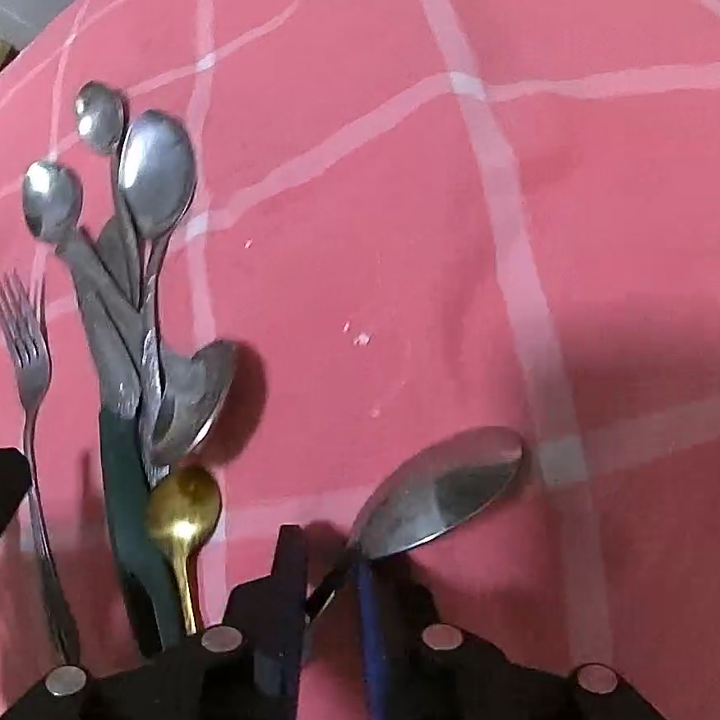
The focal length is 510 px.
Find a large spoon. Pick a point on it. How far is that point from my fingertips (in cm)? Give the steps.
Where the fingertips would meet: pixel (333, 553), depth ≈ 12.9 cm
Large spoon: pixel (466, 473), depth ≈ 10.3 cm
Forward = object depth - fingertip depth = 10.3 - 12.9 = -2.6 cm
Right of the fingertips ≈ 2.8 cm
Down from the fingertips ≈ -2.4 cm
Distance = sqrt(forward^2 + right^2 + down^2) = sqrt((-2.6)^2 + 2.8^2 + (-2.4)^2) = 4.5 cm
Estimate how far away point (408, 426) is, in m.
0.121
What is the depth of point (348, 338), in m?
0.133
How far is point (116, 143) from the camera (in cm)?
20.0
